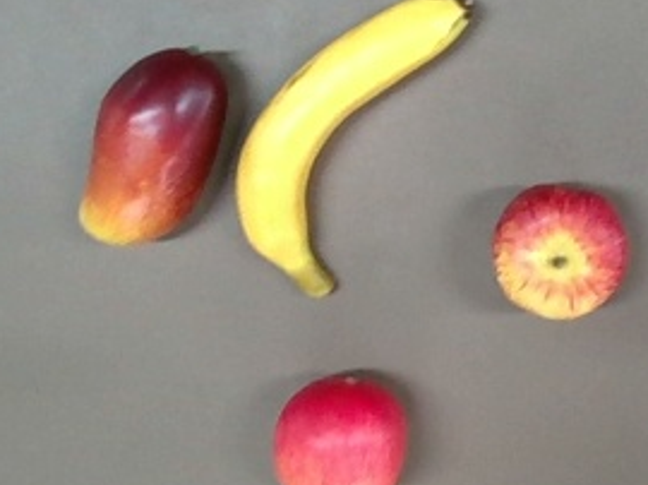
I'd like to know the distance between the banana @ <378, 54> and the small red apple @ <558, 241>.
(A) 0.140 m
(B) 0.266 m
(A)
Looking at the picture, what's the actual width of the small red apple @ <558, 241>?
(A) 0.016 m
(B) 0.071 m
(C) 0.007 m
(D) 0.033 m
(B)
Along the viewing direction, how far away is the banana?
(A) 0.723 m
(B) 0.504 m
(B)
